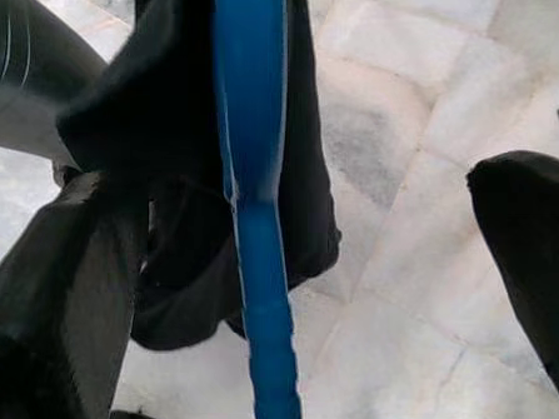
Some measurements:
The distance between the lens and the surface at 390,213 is 84 centimetres.
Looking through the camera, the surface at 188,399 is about 72 centimetres away.
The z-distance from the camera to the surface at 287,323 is 12 centimetres.
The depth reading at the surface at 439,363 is 76 centimetres.
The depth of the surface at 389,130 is 89 centimetres.
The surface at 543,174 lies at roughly 8 centimetres from the camera.
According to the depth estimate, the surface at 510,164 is 9 centimetres from the camera.
